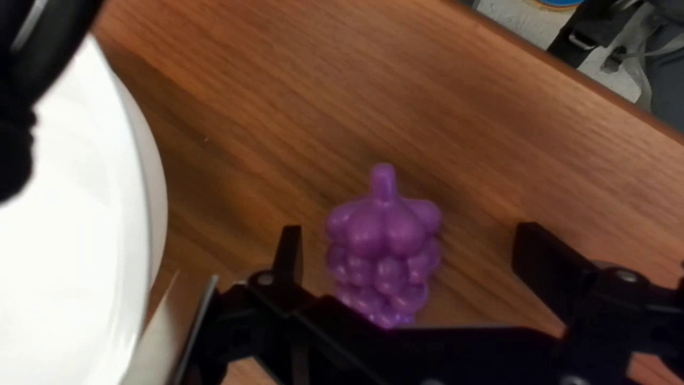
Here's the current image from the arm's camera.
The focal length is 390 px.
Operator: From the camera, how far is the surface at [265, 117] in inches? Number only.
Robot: 7.2
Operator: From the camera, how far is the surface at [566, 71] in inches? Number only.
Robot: 6.2
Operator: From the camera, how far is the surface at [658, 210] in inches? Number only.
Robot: 6.1
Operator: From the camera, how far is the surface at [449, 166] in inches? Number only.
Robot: 6.7
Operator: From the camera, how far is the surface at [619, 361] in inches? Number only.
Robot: 2.9
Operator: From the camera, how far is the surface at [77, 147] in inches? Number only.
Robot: 7.7
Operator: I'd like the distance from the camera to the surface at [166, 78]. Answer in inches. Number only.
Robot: 7.5
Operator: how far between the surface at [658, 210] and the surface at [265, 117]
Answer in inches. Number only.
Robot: 6.6
